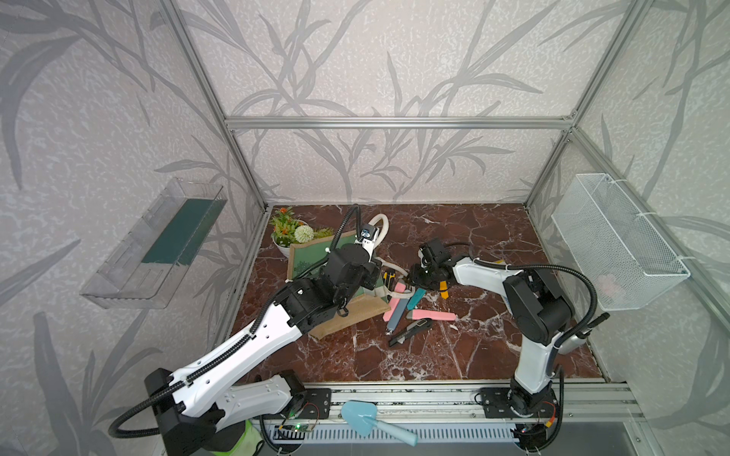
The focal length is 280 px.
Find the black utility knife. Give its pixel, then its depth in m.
(414, 328), 0.871 m
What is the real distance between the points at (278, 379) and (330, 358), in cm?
21.0
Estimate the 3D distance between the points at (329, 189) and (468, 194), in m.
0.612
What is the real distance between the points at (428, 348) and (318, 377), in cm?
33.2
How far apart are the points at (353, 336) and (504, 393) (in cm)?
45.1
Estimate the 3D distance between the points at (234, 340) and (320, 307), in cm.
13.6
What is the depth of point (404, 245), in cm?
109.1
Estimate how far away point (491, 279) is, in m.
0.595
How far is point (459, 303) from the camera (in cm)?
94.1
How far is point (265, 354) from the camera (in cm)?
45.1
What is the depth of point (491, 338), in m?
0.868
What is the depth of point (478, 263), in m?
0.644
